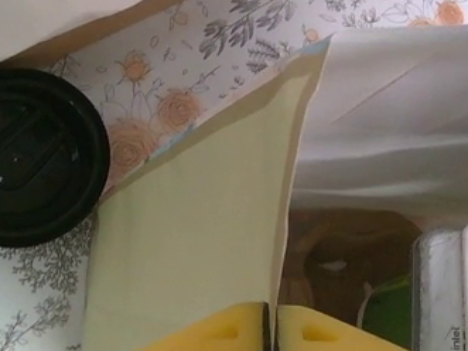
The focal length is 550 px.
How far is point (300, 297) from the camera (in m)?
0.335
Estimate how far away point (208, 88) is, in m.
0.366
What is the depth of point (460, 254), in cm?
14.4
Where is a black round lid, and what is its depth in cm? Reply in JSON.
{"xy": [14, 147], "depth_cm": 29.0}
